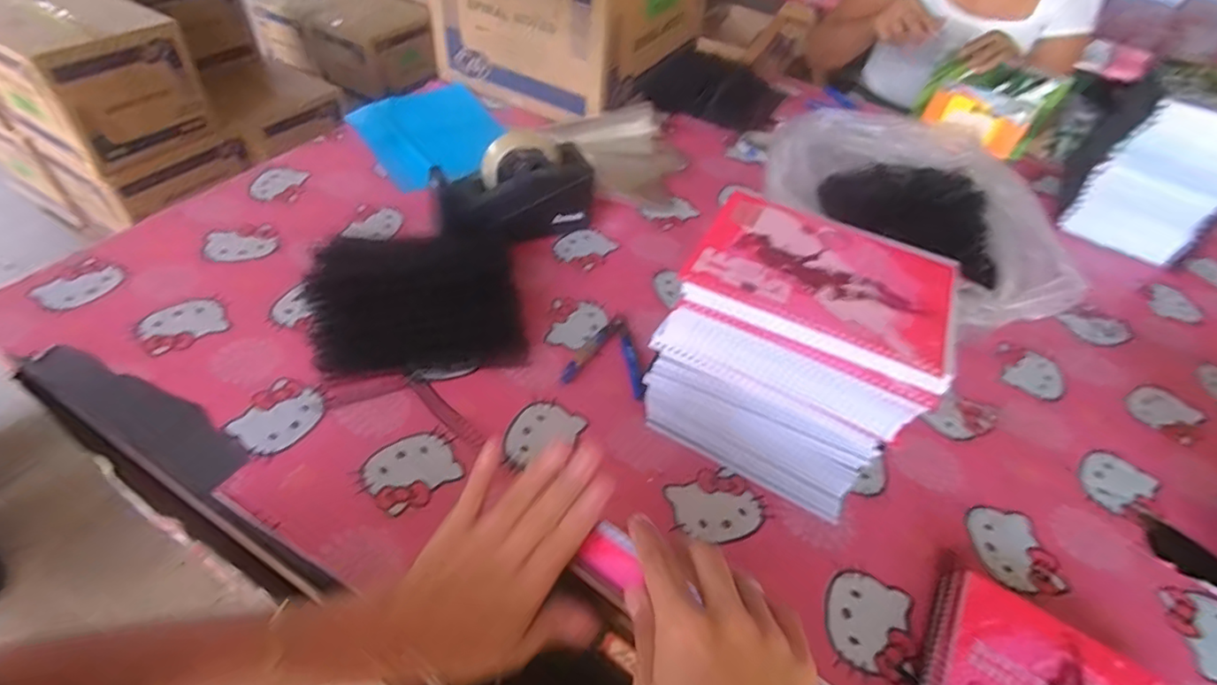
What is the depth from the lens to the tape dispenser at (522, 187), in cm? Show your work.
Opposite edges: (437, 210), (594, 180)
Actual span across the view: about 19.9 cm
Span in pixels = sqrt((594 - 437)^2 + (210 - 180)^2) = 160 px
Focal length: about 580 px
Depth = focal length * actual span / span in pixels = 580 * 19.9 / 160 = 72.1 cm
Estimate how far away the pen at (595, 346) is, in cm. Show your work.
Opposite edges: (620, 317), (560, 381)
Actual span across the view: about 9.4 cm
Span in pixels = sqrt((620 - 560)^2 + (381 - 317)^2) = 88 px
Depth = focal length * actual span / span in pixels = 580 * 9.4 / 88 = 62.0 cm
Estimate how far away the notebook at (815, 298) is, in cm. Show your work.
Opposite edges: (686, 261), (954, 363)
Actual span across the view: about 23.0 cm
Span in pixels = sqrt((954 - 686)^2 + (363 - 261)^2) = 287 px
Depth = focal length * actual span / span in pixels = 580 * 23.0 / 287 = 46.5 cm
